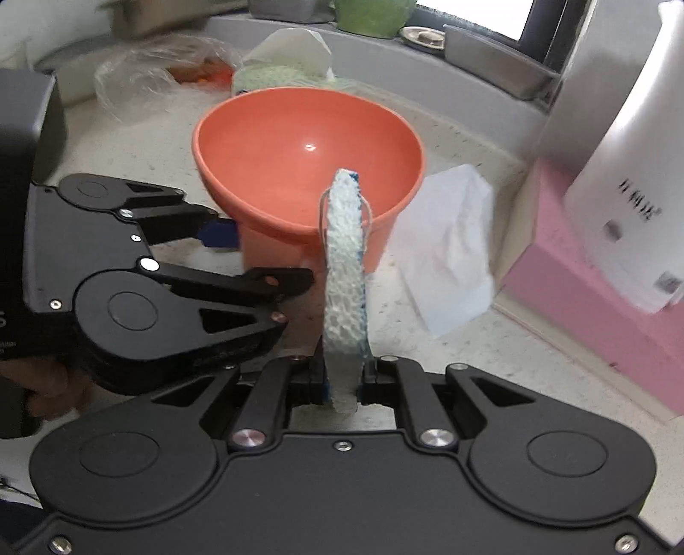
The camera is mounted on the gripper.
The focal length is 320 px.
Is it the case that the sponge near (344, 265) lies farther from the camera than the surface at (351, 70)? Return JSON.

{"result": false}

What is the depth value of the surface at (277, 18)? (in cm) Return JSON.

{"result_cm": 34.4}

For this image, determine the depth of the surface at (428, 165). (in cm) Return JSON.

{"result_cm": 32.9}

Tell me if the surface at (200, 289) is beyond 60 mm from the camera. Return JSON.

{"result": true}

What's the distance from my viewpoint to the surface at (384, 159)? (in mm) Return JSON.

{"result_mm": 208}

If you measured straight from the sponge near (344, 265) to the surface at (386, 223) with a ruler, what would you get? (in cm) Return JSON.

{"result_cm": 8.6}

